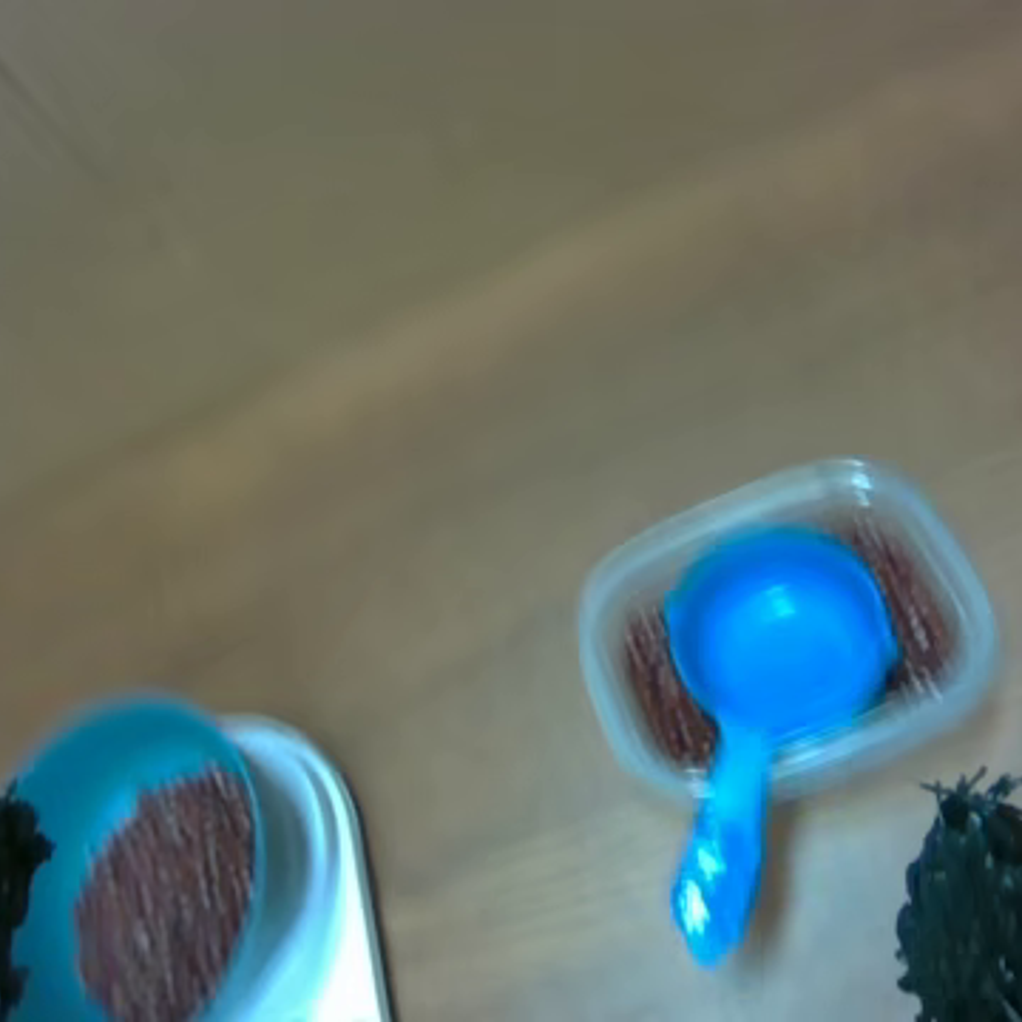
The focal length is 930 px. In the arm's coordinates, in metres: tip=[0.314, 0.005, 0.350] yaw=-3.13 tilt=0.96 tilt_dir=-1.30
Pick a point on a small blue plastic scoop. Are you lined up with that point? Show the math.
Small blue plastic scoop: at (776, 608)
Going straight down, the gripper lands at: (774, 955)
Error right in the image ≈ 0.023 m
Error up in the image ≈ 0.139 m
Image right, in the arm's axes = (cos(yaw), sin(yaw)) = (cos(-3.13), sin(-3.13)) = (-1.000, -0.012)
Image up, in the arm's axes = (-sin(yaw), cos(yaw)) = (0.012, -1.000)
Move = error right × image right + error up × image up = 0.023 × (-1.000, -0.012) + 0.139 × (0.012, -1.000) = (-0.021, -0.139) m
Goal = tip + move = (0.314, 0.005) + (-0.021, -0.139) = (0.293, -0.134) m
Length of the move = √((-0.021)² + (-0.139)²) = 0.141 m
Lined up (within 0.02 m)? 0.141 ≥ 0.02, so no
